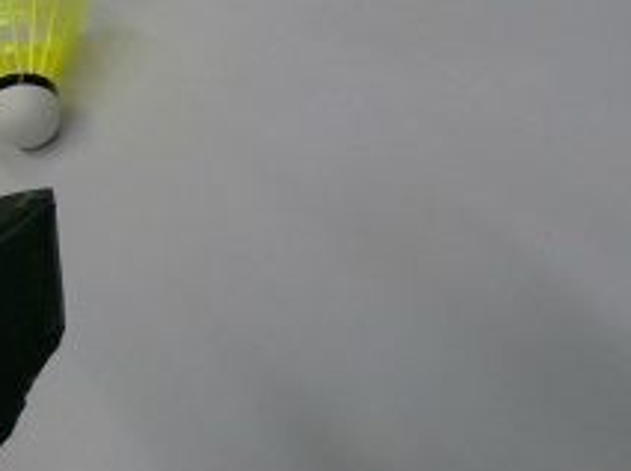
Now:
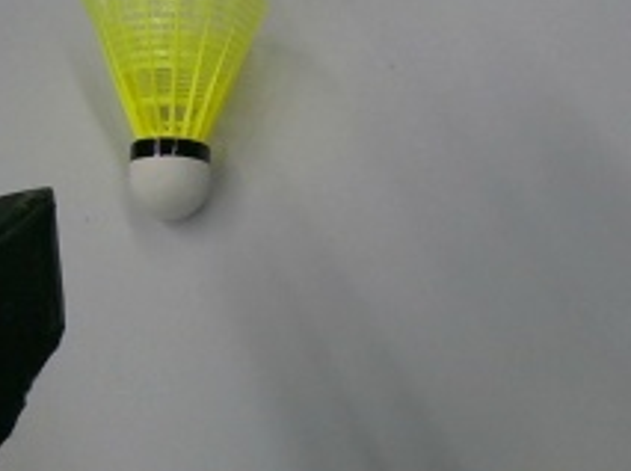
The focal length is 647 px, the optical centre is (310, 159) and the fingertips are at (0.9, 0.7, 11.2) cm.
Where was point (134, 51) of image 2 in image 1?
out of view
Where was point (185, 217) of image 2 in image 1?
[41, 145]
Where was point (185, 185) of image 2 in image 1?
[36, 109]
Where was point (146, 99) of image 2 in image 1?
out of view
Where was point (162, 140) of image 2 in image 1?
[10, 76]
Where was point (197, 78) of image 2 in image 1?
[34, 30]
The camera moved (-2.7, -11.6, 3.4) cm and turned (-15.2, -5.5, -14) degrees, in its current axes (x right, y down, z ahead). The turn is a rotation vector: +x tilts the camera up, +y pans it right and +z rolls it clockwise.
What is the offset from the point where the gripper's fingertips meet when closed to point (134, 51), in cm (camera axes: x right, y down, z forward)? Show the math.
Same point in image 1: out of view, so can't triangulate
Depth by eye ≈ 20.8 cm
Right of the camera = (x - centre x) × depth / focal length = (134 - 310) × 20.8 / 647 = -5.7 cm
Down from the camera = (y - centre y) × depth / focal length = (51 - 159) × 20.8 / 647 = -3.5 cm
Offset = (right, down, depth) - fingertips = (-5.7, -3.5, 20.8) - (0.9, 0.7, 11.2) = (-6.6, -4.2, 9.6) cm
If I closed now, would that point be between the fingertips? no
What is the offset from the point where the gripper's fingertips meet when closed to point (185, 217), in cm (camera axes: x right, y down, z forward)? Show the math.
Same point in image 1: (41, 145)
Lens distortion: small
Without the rotation = (41, 145) rotated by (15.2, 5.5, 14) degrees = (131, -87)
Parallax in y = -87 - 217 = -304 px
Pixels from centre = -87 - 159 = -246 px
Depth = (focal length × move down - pixels from centre × move ahead) / parallax = (647 × (-11.6) - (-246) × 3.4) / (-304) = (-7505.2 - (-836.4)) / (-304) = -6668.8 / (-304) = 21.9 cm
Right of the camera = (x - centre x) × depth / focal length = (185 - 310) × 21.9 / 647 = -4.2 cm
Down from the camera = (y - centre y) × depth / focal length = (217 - 159) × 21.9 / 647 = 2.0 cm
Offset = (right, down, depth) - fingertips = (-4.2, 2.0, 21.9) - (0.9, 0.7, 11.2) = (-5.1, 1.3, 10.7) cm
If I closed now, would that point be between the fingertips? no
